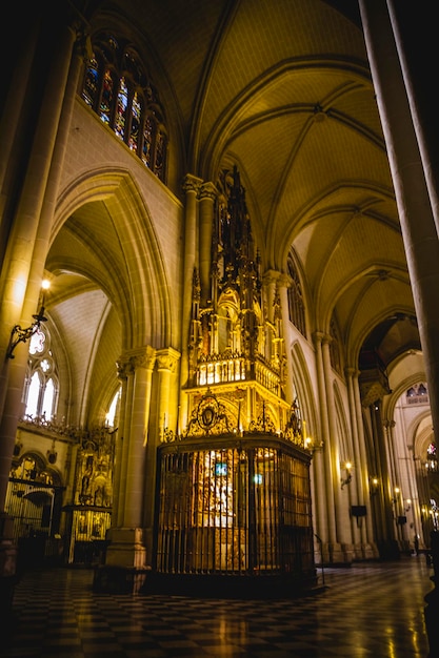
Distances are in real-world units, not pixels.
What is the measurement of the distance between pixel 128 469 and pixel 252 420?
3.39 metres

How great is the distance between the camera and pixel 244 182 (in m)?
21.7

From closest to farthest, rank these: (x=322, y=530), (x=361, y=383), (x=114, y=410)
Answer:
(x=322, y=530) < (x=114, y=410) < (x=361, y=383)

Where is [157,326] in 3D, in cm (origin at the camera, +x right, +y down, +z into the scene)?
(-176, -7, 1502)

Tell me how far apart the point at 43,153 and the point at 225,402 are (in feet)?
24.8

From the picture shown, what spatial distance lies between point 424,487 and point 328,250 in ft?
122

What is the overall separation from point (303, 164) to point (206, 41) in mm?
6698

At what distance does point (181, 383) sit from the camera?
14562 millimetres

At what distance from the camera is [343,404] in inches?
1244

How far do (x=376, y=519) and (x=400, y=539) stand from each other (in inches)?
301

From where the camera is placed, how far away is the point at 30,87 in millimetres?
10266

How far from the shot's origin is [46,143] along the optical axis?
389 inches

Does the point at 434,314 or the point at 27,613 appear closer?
the point at 434,314

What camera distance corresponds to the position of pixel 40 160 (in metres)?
9.68

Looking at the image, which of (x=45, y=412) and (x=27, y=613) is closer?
(x=27, y=613)

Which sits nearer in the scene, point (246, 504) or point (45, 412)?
point (246, 504)

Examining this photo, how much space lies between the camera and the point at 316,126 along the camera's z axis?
20.4 meters

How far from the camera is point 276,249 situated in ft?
73.1

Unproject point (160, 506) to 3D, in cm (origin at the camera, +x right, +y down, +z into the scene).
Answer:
(-134, 402, 1200)

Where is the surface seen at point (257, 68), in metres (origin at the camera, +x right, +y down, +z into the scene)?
(1.28, -8.78, 17.86)

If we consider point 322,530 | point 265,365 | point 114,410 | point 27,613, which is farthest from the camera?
point 114,410

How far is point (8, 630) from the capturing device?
249 inches

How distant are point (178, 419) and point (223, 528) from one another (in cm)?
359
